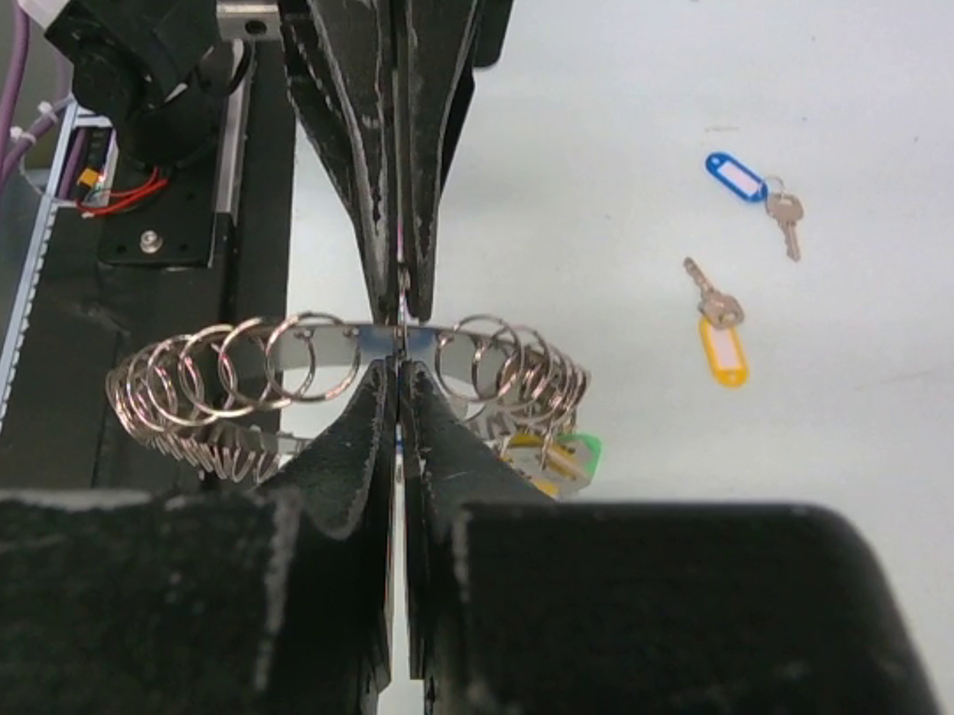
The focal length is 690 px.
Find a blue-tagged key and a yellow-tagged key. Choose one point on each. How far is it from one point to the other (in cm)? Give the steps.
Blue-tagged key: at (752, 184), depth ≈ 47.8 cm
Yellow-tagged key: at (715, 331), depth ≈ 42.7 cm
Gap in the image plane ≈ 11.2 cm
Depth gap = 47.8 - 42.7 = 5.1 cm
Distance = √(gap in the image plane² + depth gap²) = √(11.2² + 5.1²) = 12.3 cm
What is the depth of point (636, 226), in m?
0.464
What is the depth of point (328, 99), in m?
0.179
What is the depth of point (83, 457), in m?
0.387
